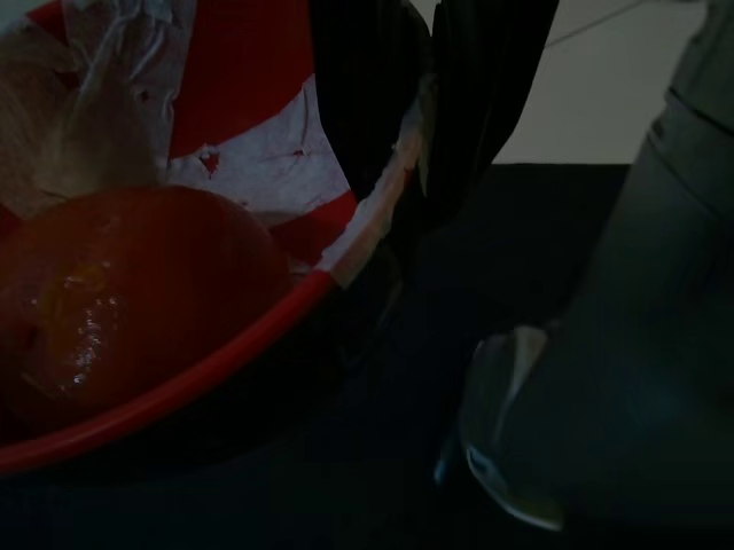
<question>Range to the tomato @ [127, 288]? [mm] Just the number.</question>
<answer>85</answer>
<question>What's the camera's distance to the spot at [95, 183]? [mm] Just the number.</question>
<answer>137</answer>
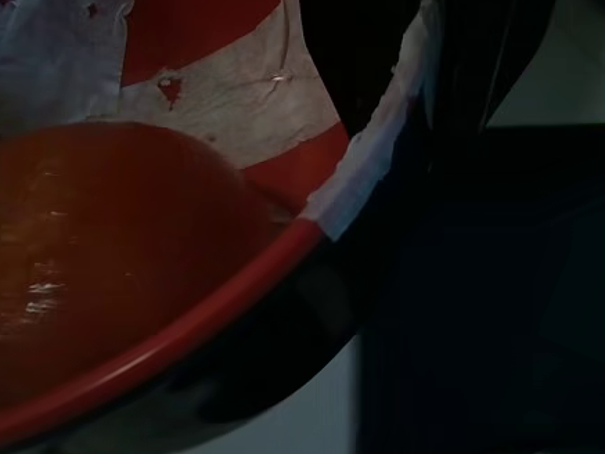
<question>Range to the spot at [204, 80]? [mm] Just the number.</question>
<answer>128</answer>
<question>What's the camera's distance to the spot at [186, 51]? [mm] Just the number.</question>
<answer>131</answer>
